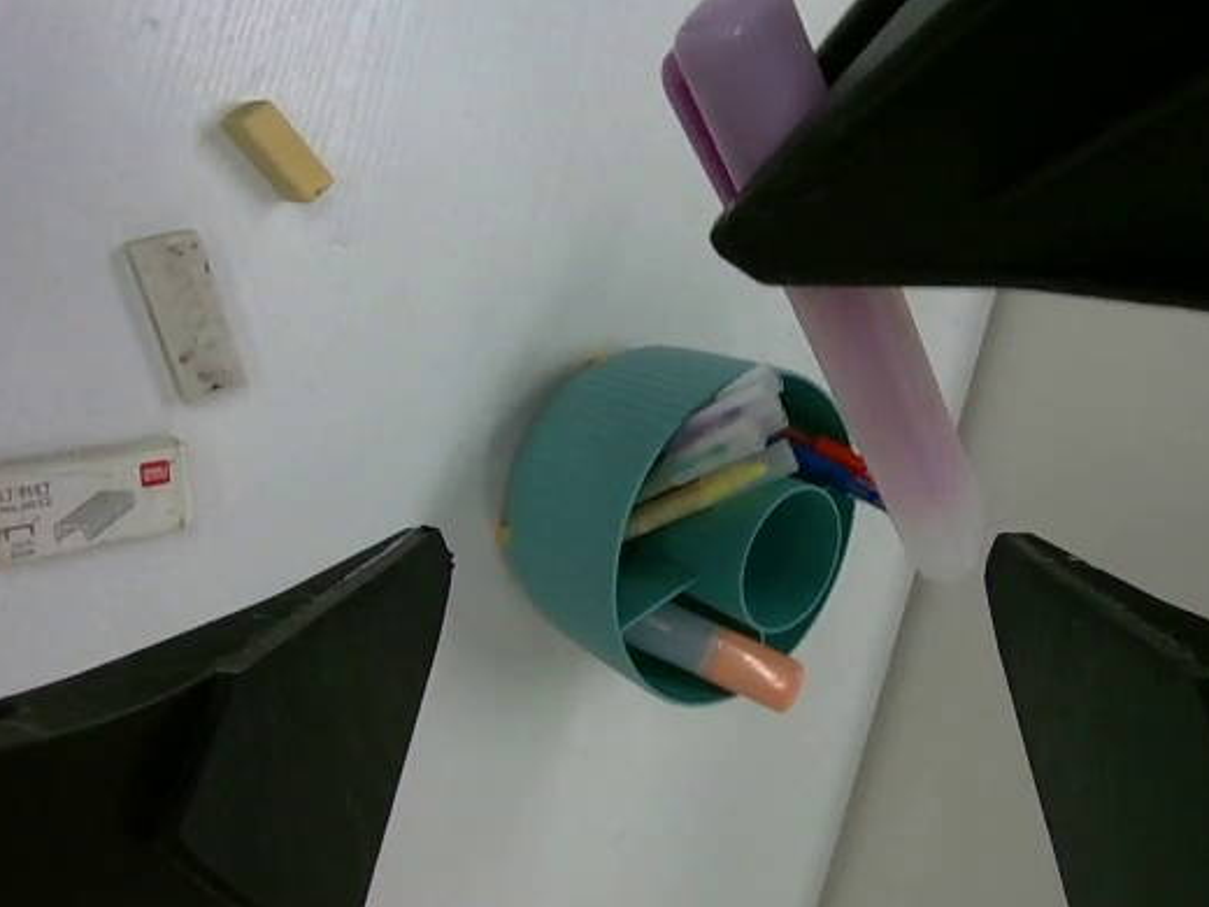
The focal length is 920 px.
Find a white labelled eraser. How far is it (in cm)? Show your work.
Position in the image: (117, 494)
Opposite edges: (75, 452), (90, 544)
Apparent span = sqrt((90 - 75)^2 + (544 - 452)^2) = 93 px
True span ≈ 2.9 cm
Distance from the camera = focal length * true span / apparent span = 920 * 2.9 / 93 = 28.7 cm
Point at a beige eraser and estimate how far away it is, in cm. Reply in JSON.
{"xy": [256, 124], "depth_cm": 28.5}
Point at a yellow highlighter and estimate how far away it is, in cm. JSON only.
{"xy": [747, 473], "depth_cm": 35.8}
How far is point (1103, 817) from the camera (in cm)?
10.3
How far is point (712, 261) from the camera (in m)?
0.46
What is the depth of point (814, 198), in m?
0.12
